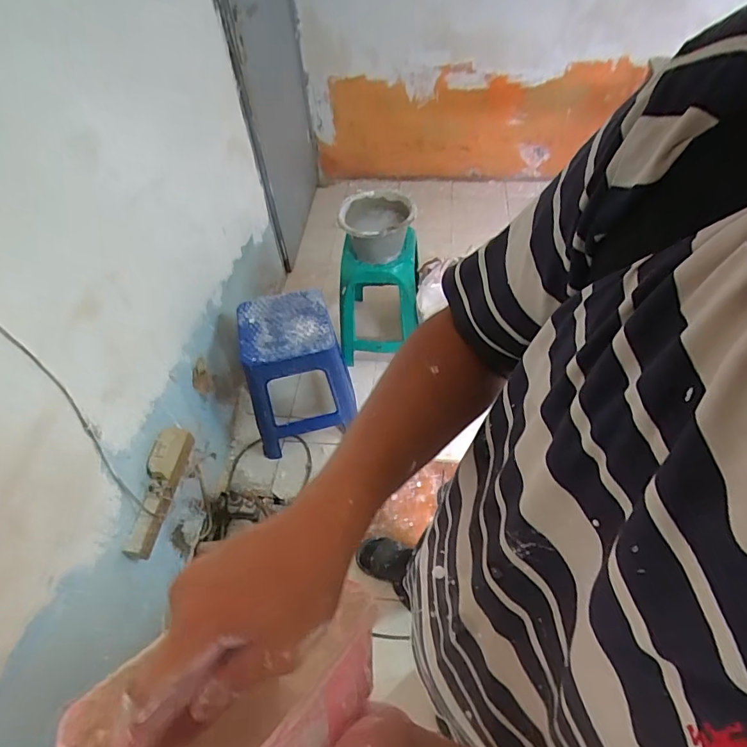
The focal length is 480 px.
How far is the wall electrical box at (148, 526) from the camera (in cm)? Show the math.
Edge pixels: (163, 486), (133, 560)
Actual size: about 19.7 cm
Size in pixels = sqrt((163 - 133)^2 + (560 - 486)^2) = 80 px
Distance = focal length * actual size / size in pixels = 480 * 19.7 / 80 = 118.2 cm
